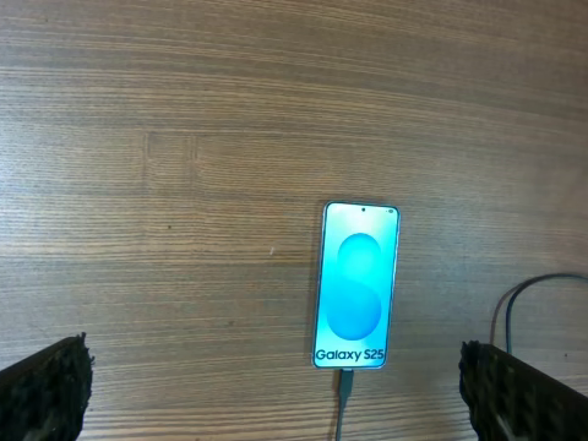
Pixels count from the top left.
Q: What's the biggest dimension of the phone (centimetres)? Digits only.
A: 15
